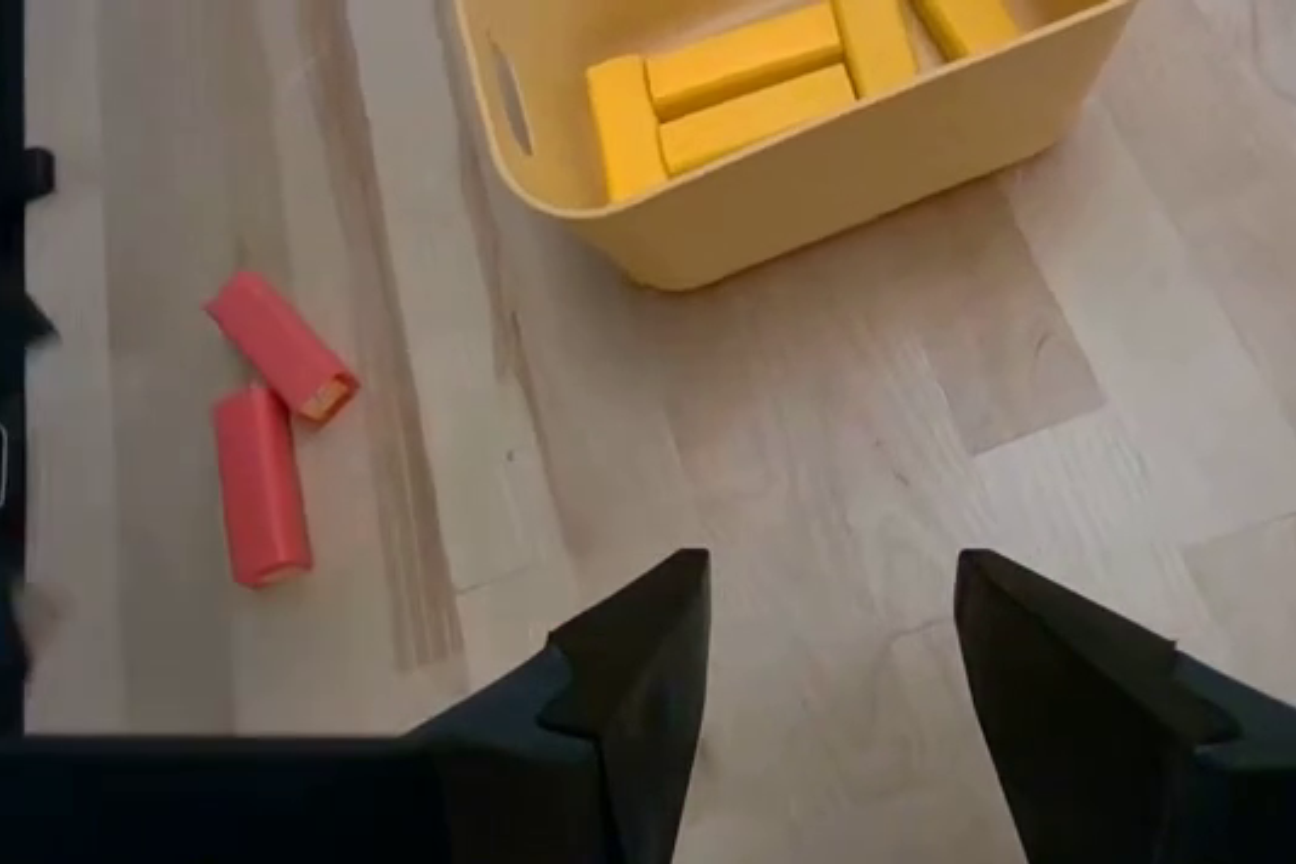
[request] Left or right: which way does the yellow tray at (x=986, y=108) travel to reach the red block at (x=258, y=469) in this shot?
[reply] left
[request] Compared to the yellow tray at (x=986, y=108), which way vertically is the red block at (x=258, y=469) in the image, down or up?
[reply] down
